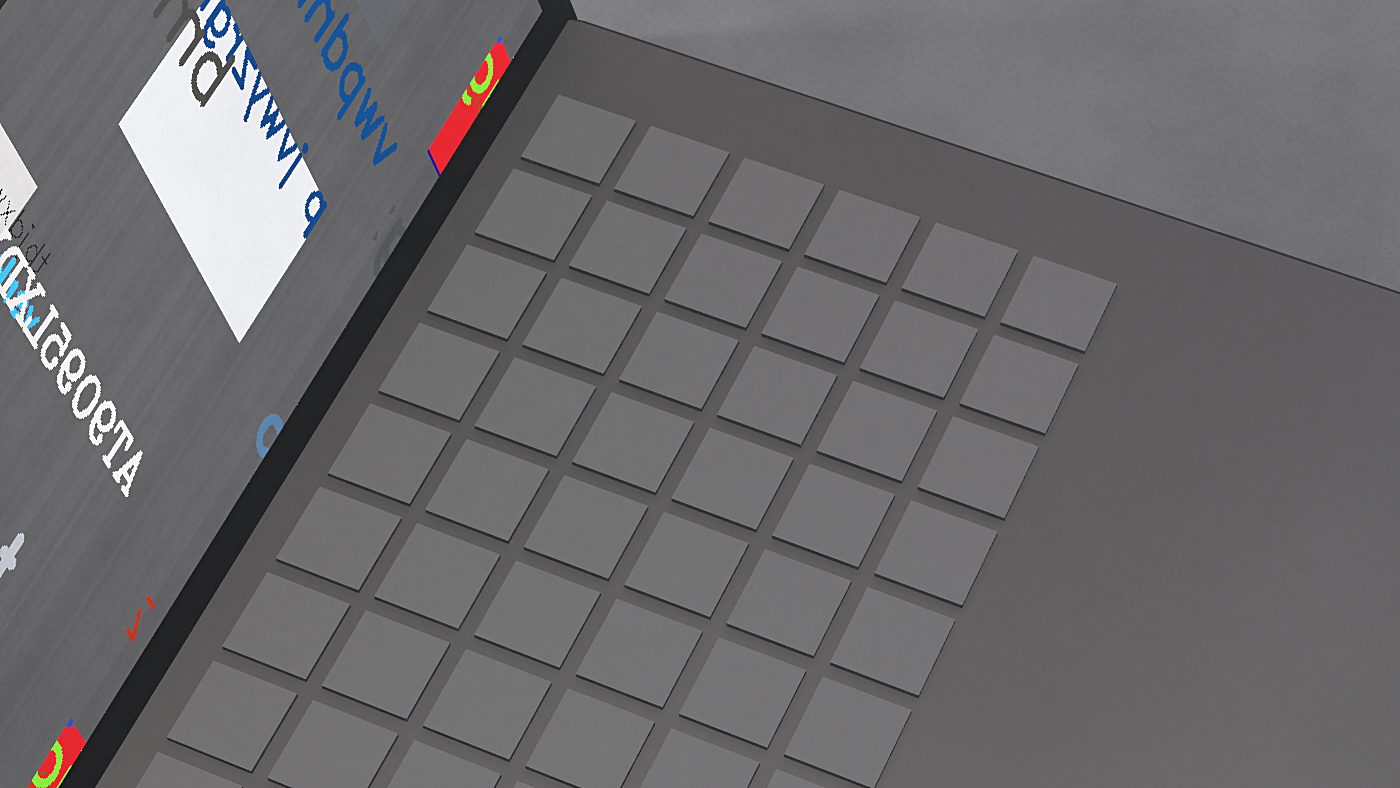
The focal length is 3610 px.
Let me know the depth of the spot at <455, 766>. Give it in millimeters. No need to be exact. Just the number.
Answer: 593
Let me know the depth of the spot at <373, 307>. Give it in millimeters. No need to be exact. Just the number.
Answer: 642
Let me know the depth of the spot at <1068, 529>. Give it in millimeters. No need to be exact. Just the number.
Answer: 616
